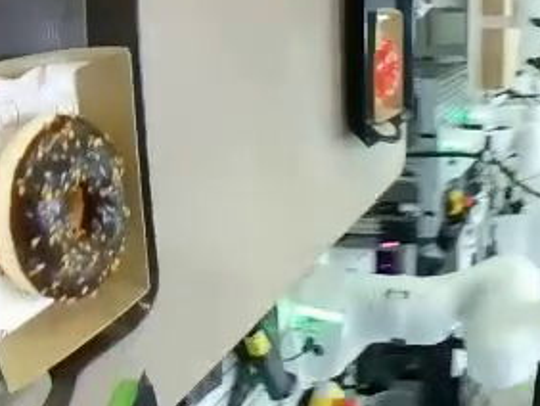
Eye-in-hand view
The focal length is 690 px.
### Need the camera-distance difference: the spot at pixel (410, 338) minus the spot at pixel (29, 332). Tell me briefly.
by 74.0 cm

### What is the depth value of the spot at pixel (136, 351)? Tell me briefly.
It's roughly 46.1 cm from the lens.

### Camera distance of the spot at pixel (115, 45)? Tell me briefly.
I'd estimate 38.8 cm.

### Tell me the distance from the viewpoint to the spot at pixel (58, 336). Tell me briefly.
The spot at pixel (58, 336) sits about 34.3 cm away.

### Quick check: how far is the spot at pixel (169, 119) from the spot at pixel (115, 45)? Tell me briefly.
Estimated: 10.5 cm.

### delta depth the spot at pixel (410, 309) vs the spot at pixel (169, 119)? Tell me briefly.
It's 57.1 cm deeper.

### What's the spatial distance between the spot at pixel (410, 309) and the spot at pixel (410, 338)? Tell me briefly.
Around 5.4 cm, point to point.

